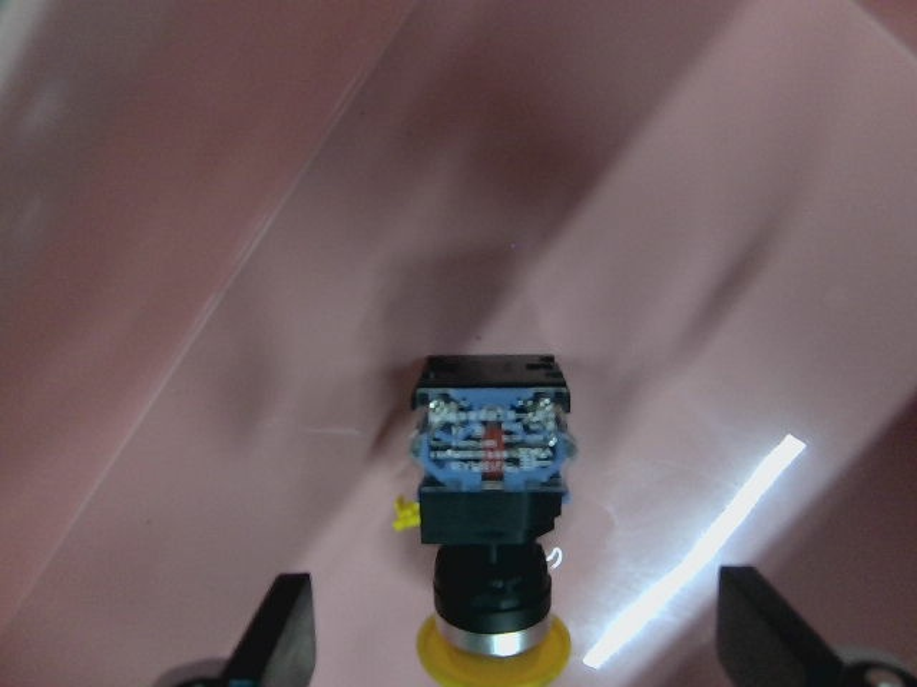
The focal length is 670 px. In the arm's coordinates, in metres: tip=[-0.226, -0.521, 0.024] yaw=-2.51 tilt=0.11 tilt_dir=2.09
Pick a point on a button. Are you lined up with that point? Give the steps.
Button: at (489, 485)
Going straight down, the gripper lands at: (510, 584)
Gap right in the picture ≈ -0.005 m
Gap up in the picture ≈ 0.029 m
Picture right, in the arm's axes = (cos(yaw), sin(yaw)) = (cos(-2.51), sin(-2.51)) = (-0.807, -0.590)
Picture up, in the arm's axes = (-sin(yaw), cos(yaw)) = (0.590, -0.807)
Move = gap right × picture right + gap up × picture up = -0.005 × (-0.807, -0.590) + 0.029 × (0.590, -0.807) = (0.021, -0.020) m
Goal = tip + move = (-0.226, -0.521) + (0.021, -0.020) = (-0.205, -0.541) m
Distance to move = √(0.021² + (-0.020)²) = 0.029 m
Lined up (within 0.02 m)? 0.029 ≥ 0.02, so no
